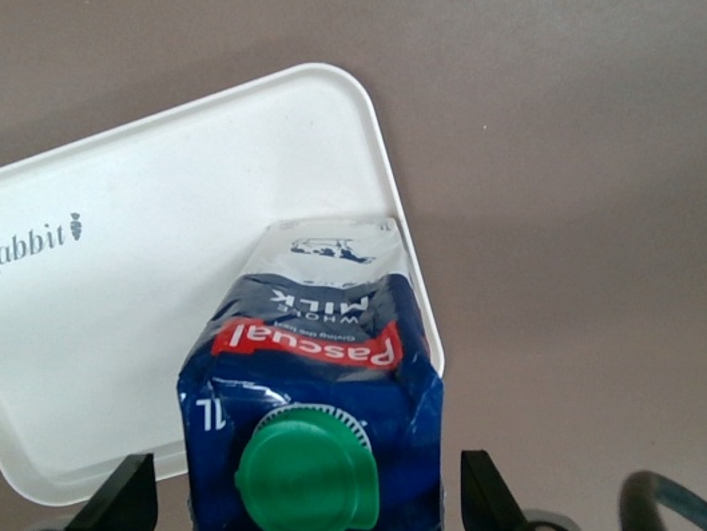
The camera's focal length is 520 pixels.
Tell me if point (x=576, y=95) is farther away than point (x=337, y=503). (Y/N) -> Y.
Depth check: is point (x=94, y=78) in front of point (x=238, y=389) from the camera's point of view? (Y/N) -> N.
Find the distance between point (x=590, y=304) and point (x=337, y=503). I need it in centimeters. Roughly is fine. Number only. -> 26
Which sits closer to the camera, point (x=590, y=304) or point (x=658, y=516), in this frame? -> point (x=658, y=516)
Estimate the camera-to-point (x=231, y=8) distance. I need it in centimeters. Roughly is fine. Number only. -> 29
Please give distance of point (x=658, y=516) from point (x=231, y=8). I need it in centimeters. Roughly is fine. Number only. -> 30
